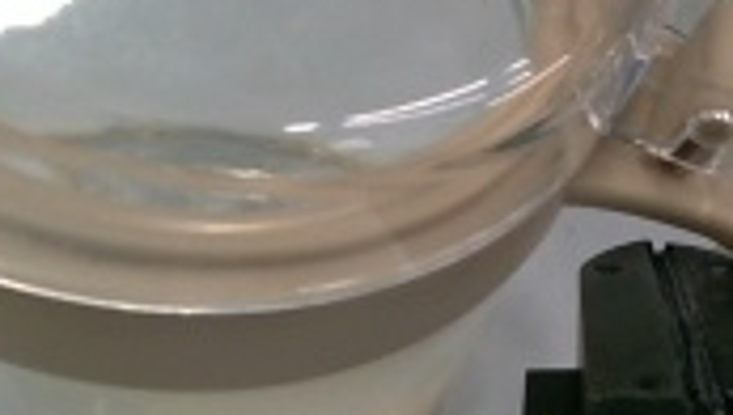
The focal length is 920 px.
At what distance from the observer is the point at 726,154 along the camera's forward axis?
105mm

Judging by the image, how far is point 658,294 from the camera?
98 millimetres

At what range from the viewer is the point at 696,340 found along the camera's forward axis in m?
0.088

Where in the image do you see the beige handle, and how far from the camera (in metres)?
[718,218], 0.104 metres

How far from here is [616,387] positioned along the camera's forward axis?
8.0cm

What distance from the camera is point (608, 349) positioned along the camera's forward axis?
3.45 inches
